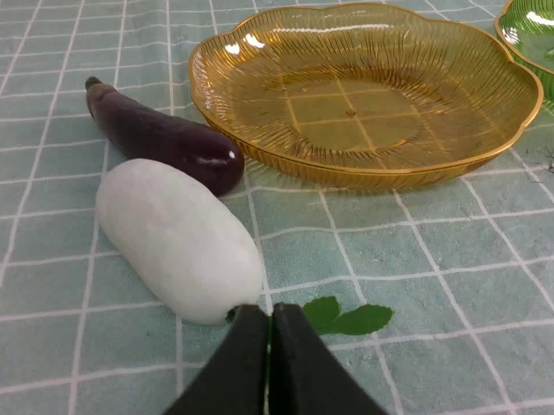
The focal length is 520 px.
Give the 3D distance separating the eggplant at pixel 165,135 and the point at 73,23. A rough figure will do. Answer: Approximately 299 mm
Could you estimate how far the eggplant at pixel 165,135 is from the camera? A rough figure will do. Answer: Approximately 311 mm
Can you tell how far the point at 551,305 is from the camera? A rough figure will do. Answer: Approximately 270 mm
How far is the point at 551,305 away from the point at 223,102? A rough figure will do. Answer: Approximately 255 mm
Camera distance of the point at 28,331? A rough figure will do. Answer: Approximately 251 mm
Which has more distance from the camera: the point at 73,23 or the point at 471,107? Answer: The point at 73,23
